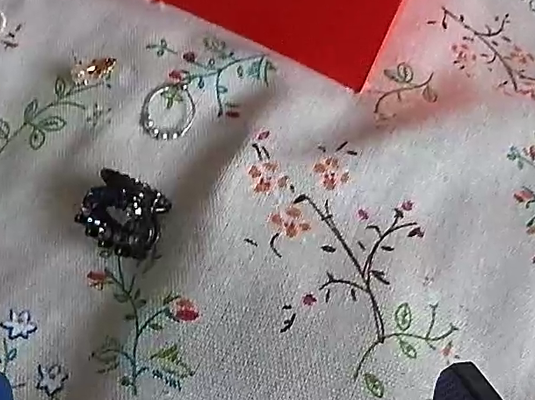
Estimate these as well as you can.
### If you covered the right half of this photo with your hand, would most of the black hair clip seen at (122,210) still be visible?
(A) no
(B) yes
(B)

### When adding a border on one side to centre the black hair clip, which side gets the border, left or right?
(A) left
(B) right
(A)

